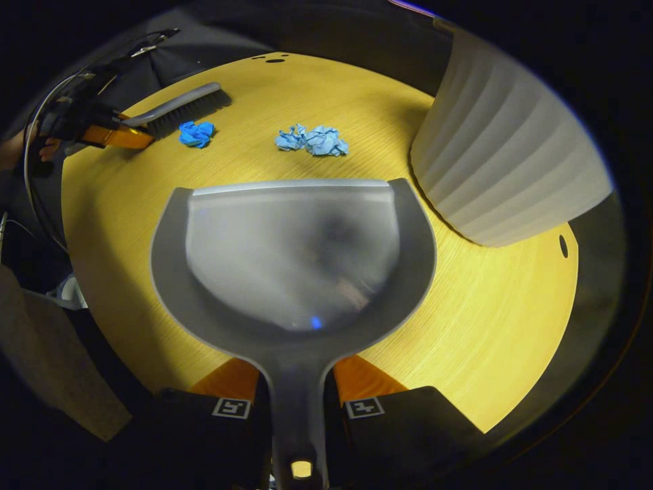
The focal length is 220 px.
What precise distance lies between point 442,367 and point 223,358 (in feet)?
0.674

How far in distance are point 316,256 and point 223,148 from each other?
0.188 metres

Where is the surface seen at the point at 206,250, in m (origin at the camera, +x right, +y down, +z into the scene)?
(-0.094, 0.005, 0.153)

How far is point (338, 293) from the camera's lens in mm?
154

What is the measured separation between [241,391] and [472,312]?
0.222 metres

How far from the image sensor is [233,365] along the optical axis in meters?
0.098

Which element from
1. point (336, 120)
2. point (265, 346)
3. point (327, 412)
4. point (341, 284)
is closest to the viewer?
point (327, 412)

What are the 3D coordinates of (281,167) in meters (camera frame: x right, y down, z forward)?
(-0.044, -0.093, 0.212)

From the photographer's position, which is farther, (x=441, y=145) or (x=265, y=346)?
(x=441, y=145)

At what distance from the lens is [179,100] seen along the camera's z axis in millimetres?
180

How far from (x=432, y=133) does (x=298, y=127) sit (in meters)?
0.143

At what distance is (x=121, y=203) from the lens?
6.83 inches

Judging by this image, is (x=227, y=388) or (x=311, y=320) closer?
(x=227, y=388)

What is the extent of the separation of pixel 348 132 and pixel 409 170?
9.3cm

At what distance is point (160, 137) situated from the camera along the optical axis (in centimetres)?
20.7

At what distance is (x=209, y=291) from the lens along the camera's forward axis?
14.0 centimetres

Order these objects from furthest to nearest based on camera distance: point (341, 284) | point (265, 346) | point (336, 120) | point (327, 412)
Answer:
point (336, 120) > point (341, 284) > point (265, 346) > point (327, 412)

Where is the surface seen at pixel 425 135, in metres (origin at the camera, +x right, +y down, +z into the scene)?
(0.108, -0.128, 0.183)

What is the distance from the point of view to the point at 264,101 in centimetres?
25.9

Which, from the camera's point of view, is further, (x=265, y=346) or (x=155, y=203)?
(x=155, y=203)

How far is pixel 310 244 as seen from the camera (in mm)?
167

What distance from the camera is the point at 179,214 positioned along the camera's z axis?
0.147 metres

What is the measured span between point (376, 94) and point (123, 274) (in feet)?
1.630
